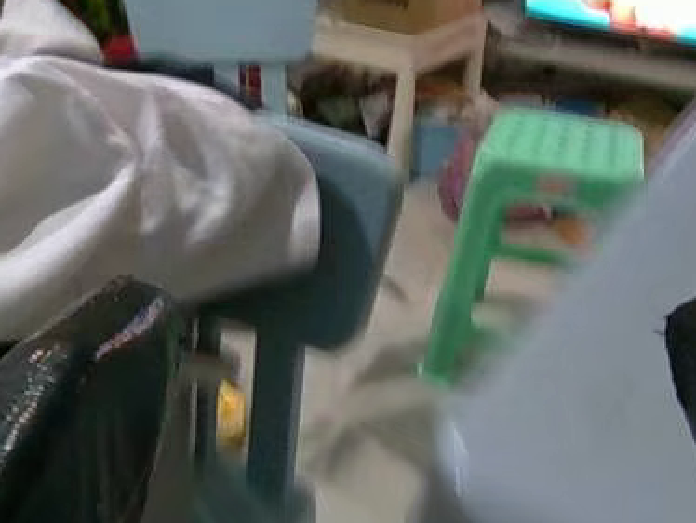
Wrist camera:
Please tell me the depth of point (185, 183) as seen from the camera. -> 468 millimeters
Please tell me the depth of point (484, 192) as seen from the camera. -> 1136 millimeters
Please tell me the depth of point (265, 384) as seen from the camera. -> 669 millimeters
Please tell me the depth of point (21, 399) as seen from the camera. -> 67 millimeters
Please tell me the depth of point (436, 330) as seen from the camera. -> 1255 millimeters
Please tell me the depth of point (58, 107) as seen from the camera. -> 386 millimeters
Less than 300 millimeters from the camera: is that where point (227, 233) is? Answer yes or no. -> No
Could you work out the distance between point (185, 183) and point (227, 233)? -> 42 millimeters
